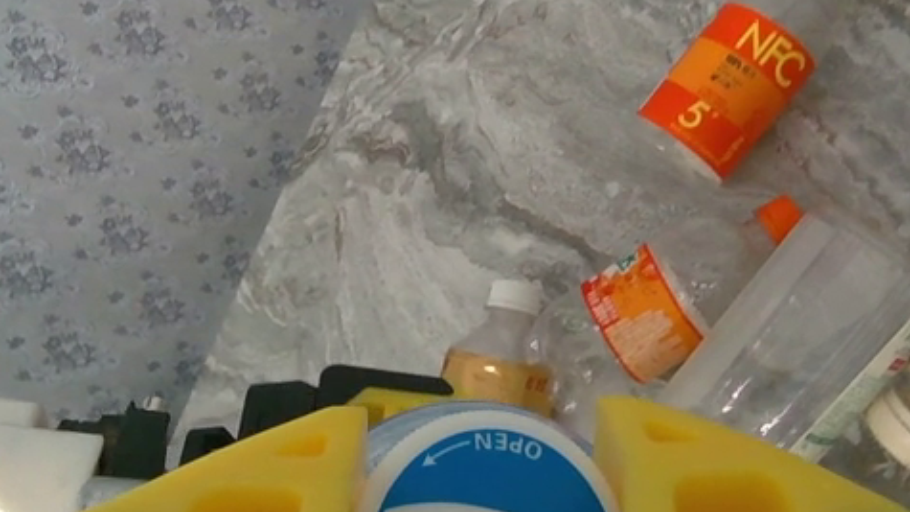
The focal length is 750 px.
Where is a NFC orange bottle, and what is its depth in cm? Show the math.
Position in the image: (744, 69)
Opposite edges: (728, 0), (813, 68)
Apparent size = sqrt((813 - 728)^2 + (68 - 0)^2) = 109 px
Real size ≈ 5.5 cm
Depth = focal length * real size / apparent size = 750 * 5.5 / 109 = 37.8 cm
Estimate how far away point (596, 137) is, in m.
0.486
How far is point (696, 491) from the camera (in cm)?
7.1
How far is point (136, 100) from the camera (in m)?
0.676
